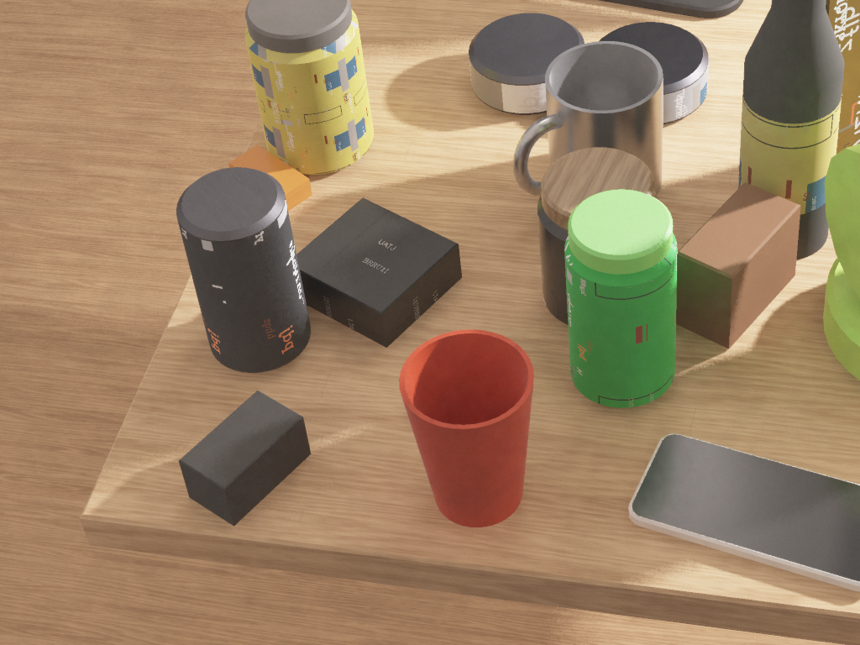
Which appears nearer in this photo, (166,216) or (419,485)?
(419,485)

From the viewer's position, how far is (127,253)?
2534 millimetres

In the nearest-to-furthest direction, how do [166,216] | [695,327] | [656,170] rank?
[695,327] → [656,170] → [166,216]

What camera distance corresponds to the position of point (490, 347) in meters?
0.992

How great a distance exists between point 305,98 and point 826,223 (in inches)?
14.09

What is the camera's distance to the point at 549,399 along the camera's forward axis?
1.083 meters

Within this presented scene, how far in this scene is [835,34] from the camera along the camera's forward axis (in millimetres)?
1087

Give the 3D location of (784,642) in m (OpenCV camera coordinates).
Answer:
(0.398, 0.359, 1.975)

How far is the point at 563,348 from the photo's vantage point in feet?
3.648

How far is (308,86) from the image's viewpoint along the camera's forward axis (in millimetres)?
1190

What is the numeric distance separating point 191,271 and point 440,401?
0.182 m

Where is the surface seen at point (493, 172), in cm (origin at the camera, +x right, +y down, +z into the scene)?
(4.5, -10.5, 123.8)

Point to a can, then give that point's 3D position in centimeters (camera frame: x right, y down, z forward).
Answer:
(518, 60), at (6.4, -18.8, 126.8)

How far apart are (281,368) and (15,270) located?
4.915 ft

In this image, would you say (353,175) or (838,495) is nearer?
(838,495)

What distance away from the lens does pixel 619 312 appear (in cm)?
100.7

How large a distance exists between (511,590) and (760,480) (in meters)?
0.157

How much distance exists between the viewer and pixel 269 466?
40.82 inches
